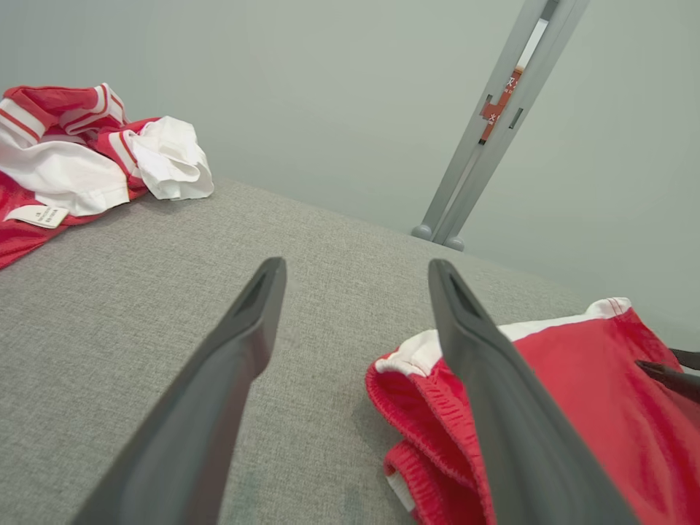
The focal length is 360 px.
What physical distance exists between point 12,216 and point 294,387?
0.722ft

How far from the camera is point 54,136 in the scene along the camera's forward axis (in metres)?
0.267

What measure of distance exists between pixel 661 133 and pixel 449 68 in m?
0.369

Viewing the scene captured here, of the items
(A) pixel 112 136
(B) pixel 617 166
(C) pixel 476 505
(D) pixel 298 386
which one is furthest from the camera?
(B) pixel 617 166

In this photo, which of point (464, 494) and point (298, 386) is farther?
point (298, 386)

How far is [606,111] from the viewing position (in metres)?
0.555

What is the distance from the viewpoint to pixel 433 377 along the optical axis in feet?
0.598

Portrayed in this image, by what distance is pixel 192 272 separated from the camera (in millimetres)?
254

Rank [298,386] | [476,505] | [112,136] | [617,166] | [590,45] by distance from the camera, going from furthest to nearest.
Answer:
[617,166]
[590,45]
[112,136]
[298,386]
[476,505]

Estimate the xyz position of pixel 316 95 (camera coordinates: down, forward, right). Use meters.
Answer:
(-0.288, 0.600, -0.056)

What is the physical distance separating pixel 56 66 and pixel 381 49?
59.3 centimetres

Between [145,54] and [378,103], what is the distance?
41.3 centimetres

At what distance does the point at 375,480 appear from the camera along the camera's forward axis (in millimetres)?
180

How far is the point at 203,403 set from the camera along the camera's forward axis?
6.5cm

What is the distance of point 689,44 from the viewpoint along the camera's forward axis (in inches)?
19.24

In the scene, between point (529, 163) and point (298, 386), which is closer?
point (298, 386)

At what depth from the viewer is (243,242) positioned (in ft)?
0.975

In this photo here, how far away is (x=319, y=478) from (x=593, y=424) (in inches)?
7.03

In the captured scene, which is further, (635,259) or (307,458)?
(635,259)

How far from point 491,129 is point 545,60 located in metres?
0.123

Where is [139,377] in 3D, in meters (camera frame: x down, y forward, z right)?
(0.061, 0.187, -0.111)

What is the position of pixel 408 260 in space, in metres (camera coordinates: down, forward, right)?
(-0.003, 0.356, 0.059)

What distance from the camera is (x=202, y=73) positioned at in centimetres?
59.7
